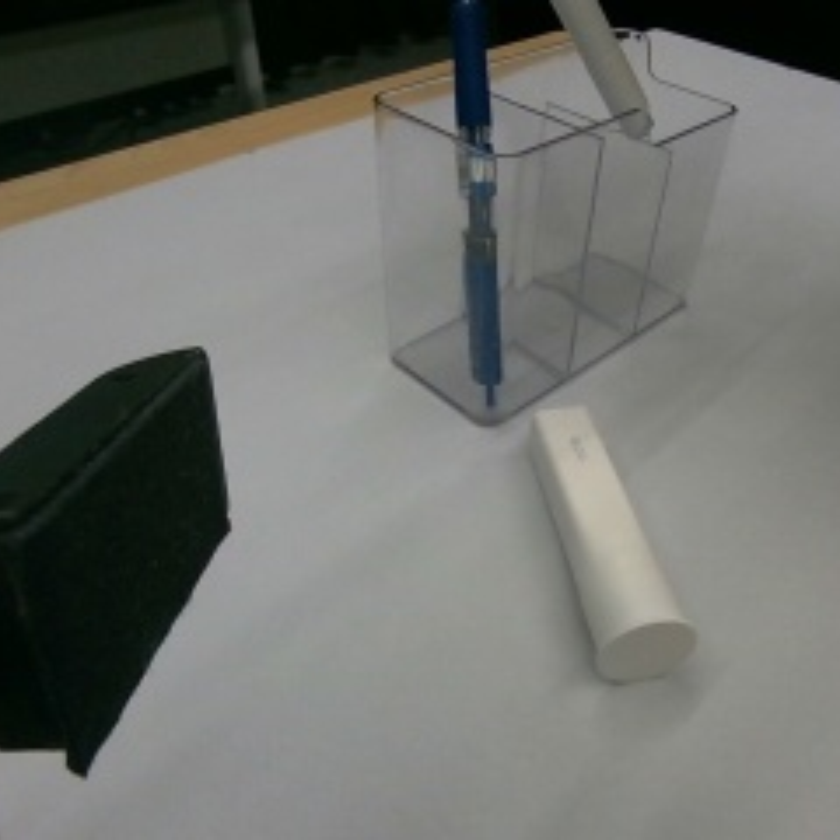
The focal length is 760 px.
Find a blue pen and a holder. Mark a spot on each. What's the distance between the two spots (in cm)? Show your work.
Blue pen: pixel (470, 68), depth ~ 24.7 cm
Holder: pixel (607, 194), depth ~ 24.6 cm
Offset across the image ~ 6.1 cm
Depth offset = 24.7 - 24.6 = 0.1 cm
Distance = sqrt(offset across the image**2 + depth offset**2) = sqrt(6.1**2 + 0.1**2) = 6.1 cm
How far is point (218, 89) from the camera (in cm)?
216.7
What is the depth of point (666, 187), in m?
0.272
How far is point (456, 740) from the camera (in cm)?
19.0
